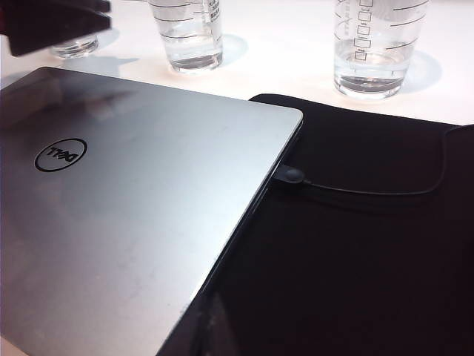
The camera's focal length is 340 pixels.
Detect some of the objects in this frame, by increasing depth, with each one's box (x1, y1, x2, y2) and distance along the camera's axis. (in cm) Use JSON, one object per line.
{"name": "black desk mat", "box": [160, 94, 474, 356], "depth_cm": 18.7}
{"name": "silver Dell laptop", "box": [0, 67, 302, 356], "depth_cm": 21.9}
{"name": "black USB cable", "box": [273, 124, 474, 197], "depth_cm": 22.6}
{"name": "clear measuring glass", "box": [334, 0, 430, 99], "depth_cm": 27.5}
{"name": "clear measuring glass", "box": [148, 0, 222, 72], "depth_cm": 35.1}
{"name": "clear measuring glass", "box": [50, 34, 99, 59], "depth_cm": 45.2}

